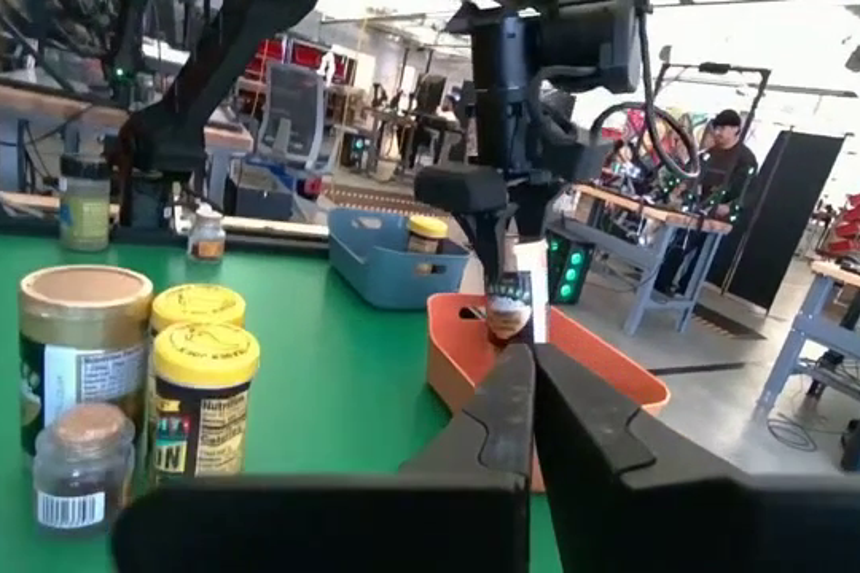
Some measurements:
Left or right: which direction should I push the tiny jar at (83, 467) to close its gap with the photo's centre line?
=> Right.
Reading the picture downward from its upper edge, which comes last, the tiny jar at (83, 467) or the yellow-lidded spice jar at (204, 352)?
=> The tiny jar.
Scanning this photo from top to bottom, which of the tiny jar at (83, 467) or the yellow-lidded spice jar at (204, 352) do you reach last?
=> The tiny jar.
Would the tiny jar at (83, 467) mostly fit inside a crop of the image's right half?
=> No.
